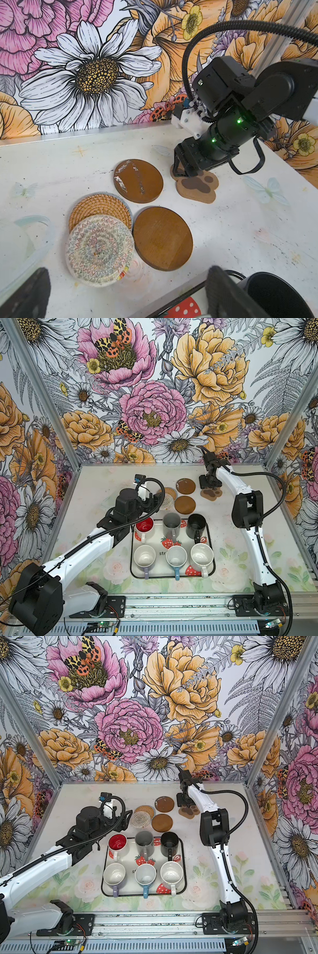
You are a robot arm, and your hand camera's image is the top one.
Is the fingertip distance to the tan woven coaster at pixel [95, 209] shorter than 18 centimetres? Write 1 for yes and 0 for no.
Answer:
0
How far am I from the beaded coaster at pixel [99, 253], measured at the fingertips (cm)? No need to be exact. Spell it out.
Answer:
Twenty-four centimetres.
